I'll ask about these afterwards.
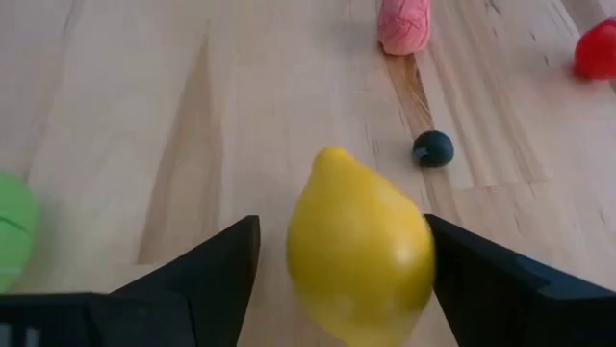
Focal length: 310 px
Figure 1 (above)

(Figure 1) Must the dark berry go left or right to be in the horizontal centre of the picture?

Left

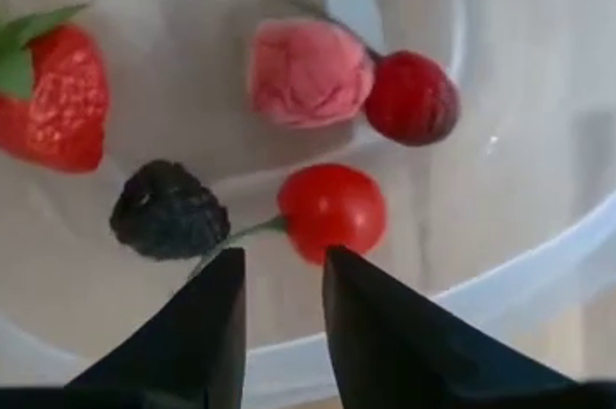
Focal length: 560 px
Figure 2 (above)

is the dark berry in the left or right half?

Left

